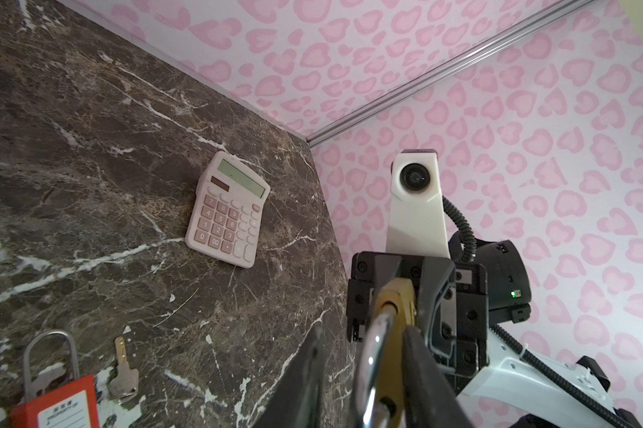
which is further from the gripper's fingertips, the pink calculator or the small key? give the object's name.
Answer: The pink calculator
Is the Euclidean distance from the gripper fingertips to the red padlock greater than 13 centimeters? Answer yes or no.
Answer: Yes
